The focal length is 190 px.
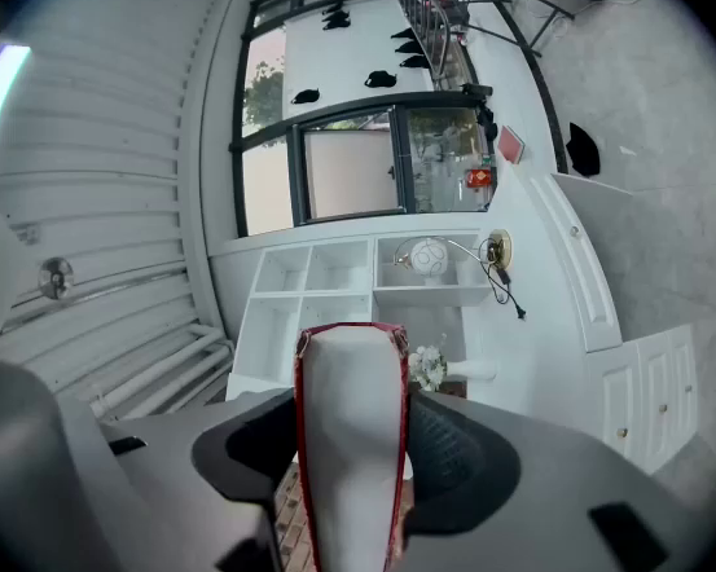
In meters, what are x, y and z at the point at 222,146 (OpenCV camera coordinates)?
(-1.385, -1.451, 1.524)

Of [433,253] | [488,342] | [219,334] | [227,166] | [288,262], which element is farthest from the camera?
[227,166]

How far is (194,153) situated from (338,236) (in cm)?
165.8

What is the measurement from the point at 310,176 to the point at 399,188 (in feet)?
2.77

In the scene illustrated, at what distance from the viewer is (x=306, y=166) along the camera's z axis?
162.1 centimetres

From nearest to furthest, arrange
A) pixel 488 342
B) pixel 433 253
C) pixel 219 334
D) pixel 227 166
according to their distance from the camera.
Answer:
pixel 433 253
pixel 488 342
pixel 219 334
pixel 227 166

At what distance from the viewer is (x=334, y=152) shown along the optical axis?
5.478ft

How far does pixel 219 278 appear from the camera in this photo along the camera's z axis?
5.195 feet

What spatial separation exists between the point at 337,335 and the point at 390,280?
3.589 feet

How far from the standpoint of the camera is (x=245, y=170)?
1738 millimetres

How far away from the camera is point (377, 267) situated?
0.92 m

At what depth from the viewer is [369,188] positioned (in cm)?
170.7

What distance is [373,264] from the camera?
2.978 ft

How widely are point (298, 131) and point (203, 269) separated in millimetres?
1532

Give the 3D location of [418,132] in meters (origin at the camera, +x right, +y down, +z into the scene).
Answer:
(0.524, -1.308, 1.396)

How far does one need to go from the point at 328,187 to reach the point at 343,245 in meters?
1.04

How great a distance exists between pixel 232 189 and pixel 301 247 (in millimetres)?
1433

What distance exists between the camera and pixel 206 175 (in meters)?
1.42

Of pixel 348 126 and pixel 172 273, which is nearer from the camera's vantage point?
pixel 172 273

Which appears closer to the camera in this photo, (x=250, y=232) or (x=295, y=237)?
(x=295, y=237)

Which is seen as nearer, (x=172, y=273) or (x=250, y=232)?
(x=172, y=273)

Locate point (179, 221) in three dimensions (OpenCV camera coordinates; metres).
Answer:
(-1.672, -0.618, 1.403)

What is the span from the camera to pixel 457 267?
1.07m
